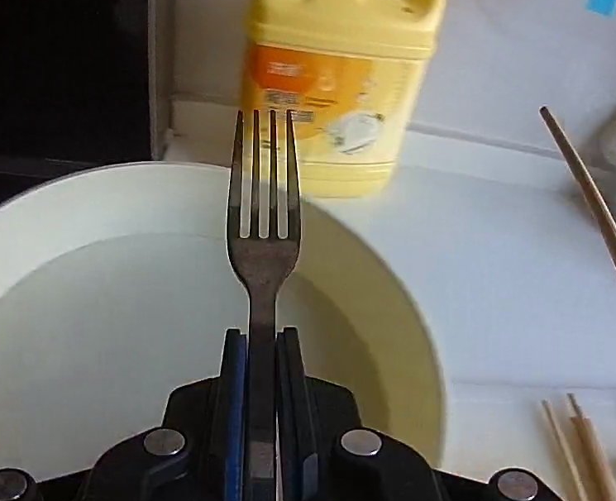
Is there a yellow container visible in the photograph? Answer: Yes, there is.
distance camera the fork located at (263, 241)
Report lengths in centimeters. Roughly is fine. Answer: Somewhere near 15 cm.
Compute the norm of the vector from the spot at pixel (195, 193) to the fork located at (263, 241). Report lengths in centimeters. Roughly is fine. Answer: approx 19 cm
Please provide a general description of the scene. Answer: A black gripper holds a metal fork over a large, round, pale basin. A yellow plastic container with an orange label stands behind the basin on a white surface. Several thin, brown, stick-like objects are visible along the right side.
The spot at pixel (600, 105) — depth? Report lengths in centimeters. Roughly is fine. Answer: Its depth is about 45 cm.
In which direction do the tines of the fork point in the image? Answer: Towards the top
